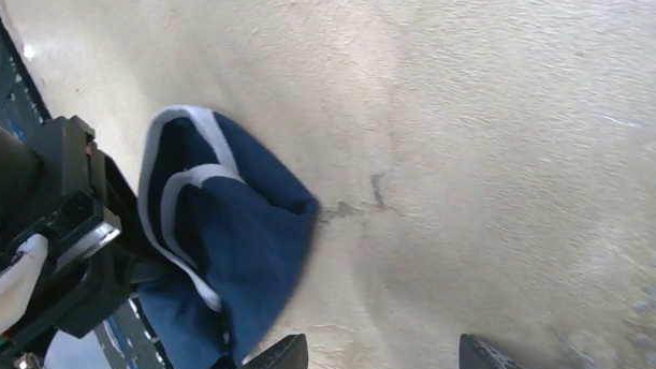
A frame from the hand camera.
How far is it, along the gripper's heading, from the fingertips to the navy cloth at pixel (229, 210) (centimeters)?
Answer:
Roughly 7.8 centimeters ahead of the tips.
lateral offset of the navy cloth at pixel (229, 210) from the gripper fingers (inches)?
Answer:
Around 2.7 inches to the left.
